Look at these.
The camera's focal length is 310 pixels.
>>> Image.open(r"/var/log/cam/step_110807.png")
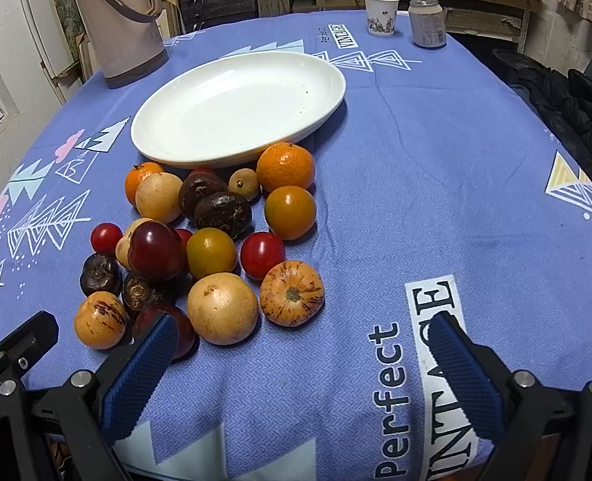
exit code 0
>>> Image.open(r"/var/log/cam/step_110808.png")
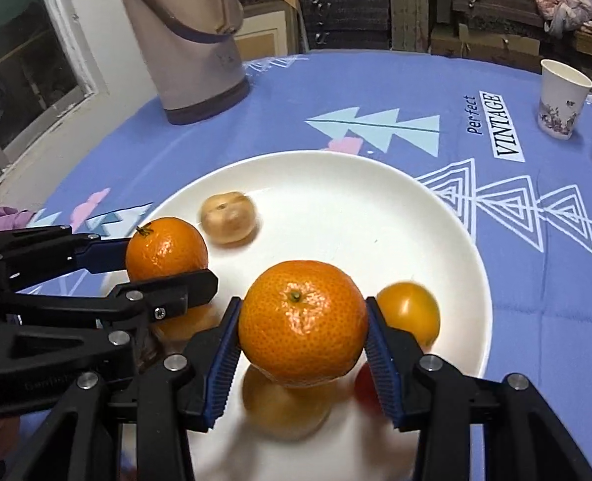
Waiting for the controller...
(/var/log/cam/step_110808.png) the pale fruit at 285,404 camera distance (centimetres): 12.1
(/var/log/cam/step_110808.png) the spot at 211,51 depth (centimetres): 37.1
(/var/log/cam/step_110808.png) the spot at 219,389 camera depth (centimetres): 7.4
